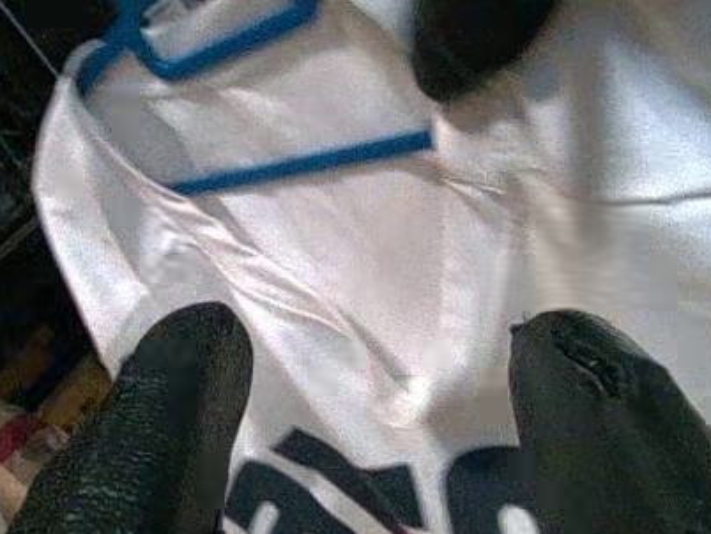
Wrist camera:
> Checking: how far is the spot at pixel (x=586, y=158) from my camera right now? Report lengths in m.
about 0.203 m
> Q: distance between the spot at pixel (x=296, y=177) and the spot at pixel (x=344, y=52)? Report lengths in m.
about 0.055 m
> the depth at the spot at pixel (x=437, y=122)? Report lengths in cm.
about 22.9 cm
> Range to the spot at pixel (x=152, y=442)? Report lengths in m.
about 0.067 m
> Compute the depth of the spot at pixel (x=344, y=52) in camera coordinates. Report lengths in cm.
about 24.2 cm
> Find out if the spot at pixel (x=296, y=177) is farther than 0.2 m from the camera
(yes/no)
yes
